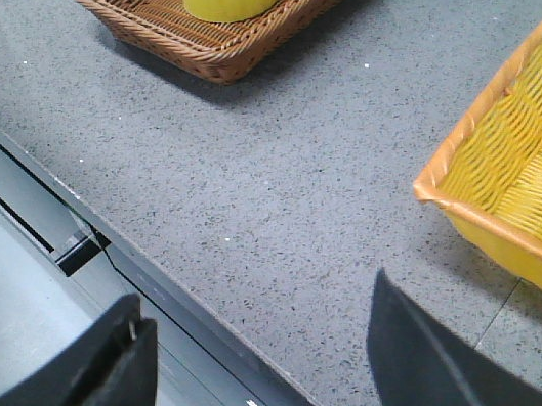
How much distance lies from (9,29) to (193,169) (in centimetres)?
34.1

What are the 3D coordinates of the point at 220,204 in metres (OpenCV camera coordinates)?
(-0.040, 0.001, 0.405)

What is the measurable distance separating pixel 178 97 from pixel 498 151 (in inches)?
11.35

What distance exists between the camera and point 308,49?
52.5cm

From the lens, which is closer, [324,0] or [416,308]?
[416,308]

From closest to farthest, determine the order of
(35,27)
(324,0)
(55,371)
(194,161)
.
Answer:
(55,371)
(194,161)
(324,0)
(35,27)

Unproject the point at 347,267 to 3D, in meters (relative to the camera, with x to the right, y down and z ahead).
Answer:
(0.054, 0.046, 0.363)

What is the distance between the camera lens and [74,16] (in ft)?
1.954

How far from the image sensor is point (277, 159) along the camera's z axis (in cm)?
43.2

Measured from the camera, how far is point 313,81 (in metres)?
0.493

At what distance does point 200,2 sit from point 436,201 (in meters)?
0.361

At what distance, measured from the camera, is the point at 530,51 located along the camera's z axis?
16.00 inches

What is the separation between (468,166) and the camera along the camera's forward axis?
33.8cm

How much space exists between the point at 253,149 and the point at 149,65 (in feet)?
0.567

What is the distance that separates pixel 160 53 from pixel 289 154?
17.6 cm

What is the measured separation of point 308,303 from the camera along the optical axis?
0.347 m

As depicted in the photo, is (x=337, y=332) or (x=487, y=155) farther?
(x=487, y=155)

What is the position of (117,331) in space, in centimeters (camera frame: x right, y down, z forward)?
(-2.8, 2.4, 9.2)

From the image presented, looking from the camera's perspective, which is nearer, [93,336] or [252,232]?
[93,336]

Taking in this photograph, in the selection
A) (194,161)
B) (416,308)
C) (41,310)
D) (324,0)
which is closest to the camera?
(416,308)

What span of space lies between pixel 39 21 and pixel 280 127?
351mm

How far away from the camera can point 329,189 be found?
1.338 feet

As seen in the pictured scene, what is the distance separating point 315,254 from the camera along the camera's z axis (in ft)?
1.217
